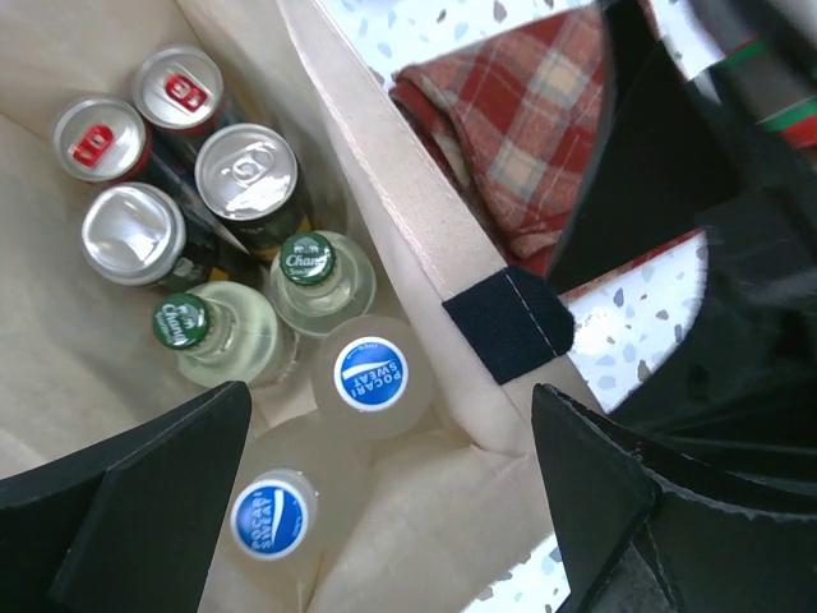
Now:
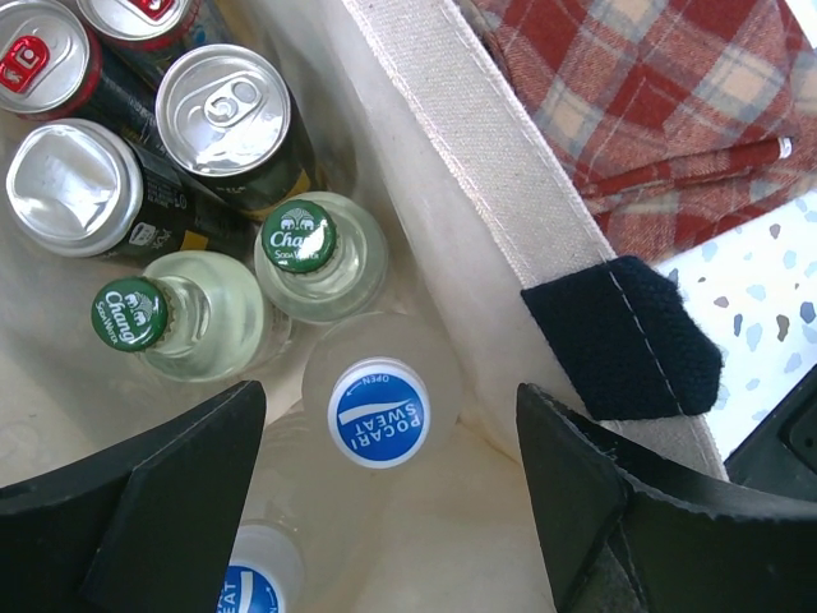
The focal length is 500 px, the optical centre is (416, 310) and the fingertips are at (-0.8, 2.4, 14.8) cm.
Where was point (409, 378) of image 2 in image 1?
[391, 345]
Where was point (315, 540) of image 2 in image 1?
[326, 486]
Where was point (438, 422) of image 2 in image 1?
[414, 381]
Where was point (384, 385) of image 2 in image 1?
[373, 350]
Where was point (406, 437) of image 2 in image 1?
[391, 386]
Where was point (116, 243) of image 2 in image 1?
[165, 273]
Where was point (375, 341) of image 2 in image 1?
[366, 331]
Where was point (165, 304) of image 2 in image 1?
[207, 313]
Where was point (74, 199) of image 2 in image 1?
[135, 241]
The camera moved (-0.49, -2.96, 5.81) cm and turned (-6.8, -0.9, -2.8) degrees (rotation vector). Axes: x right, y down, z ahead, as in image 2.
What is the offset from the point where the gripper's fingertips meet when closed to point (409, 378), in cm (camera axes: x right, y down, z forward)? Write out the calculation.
In image 1: (391, 345)
Lens distortion: small
Without the rotation = (391, 345) rotated by (6.8, 0.9, 2.8) degrees = (399, 285)
Shift in y = 285 - 378 = -93 px
Pixels from centre = 285 - 310 = -25 px
Depth = (focal length * move down - pixels from centre * move ahead) / shift = (500 * (-2.96) - (-25) * 5.81) / (-93) = (-1480 - (-145.25)) / (-93) = -1334.75 / (-93) = 14.4 cm
Right of the camera = (x - centre x) * depth / focal length = (409 - 416) * 14.4 / 500 = -0.2 cm
Down from the camera = (y - centre y) * depth / focal length = (378 - 310) * 14.4 / 500 = 2.0 cm
Offset = (right, down, depth) - fingertips = (-0.2, 2.0, 14.4) - (-0.8, 2.4, 14.8) = (0.6, -0.4, -0.4) cm
Between the fingers? yes
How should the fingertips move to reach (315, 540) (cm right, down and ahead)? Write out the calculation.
In image 1: (326, 486)
Lens distortion: small
Without the rotation = (326, 486) rotated by (6.8, 0.9, 2.8) degrees = (330, 417)
Shift in y = 417 - 540 = -123 px
Pixels from centre = 417 - 310 = 107 px
Depth = (focal length * move down - pixels from centre * move ahead) / shift = (500 * (-2.96) - 107 * 5.81) / (-123) = (-1480 - 621.67) / (-123) = -2101.67 / (-123) = 17.1 cm
Right of the camera = (x - centre x) * depth / focal length = (315 - 416) * 17.1 / 500 = -3.5 cm
Down from the camera = (y - centre y) * depth / focal length = (540 - 310) * 17.1 / 500 = 7.9 cm
Offset = (right, down, depth) - fingertips = (-3.5, 7.9, 17.1) - (-0.8, 2.4, 14.8) = (-2.7, 5.5, 2.3) cm
Between the fingers? no
